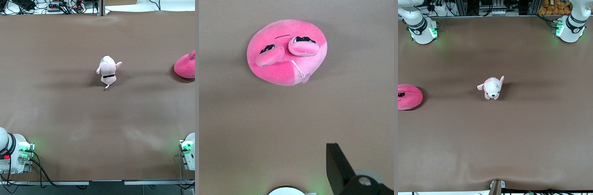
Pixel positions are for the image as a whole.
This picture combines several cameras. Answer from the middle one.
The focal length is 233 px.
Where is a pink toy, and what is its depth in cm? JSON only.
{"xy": [287, 50], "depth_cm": 47.0}
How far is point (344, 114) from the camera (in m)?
0.652
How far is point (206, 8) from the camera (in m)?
0.611
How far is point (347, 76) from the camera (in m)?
0.629
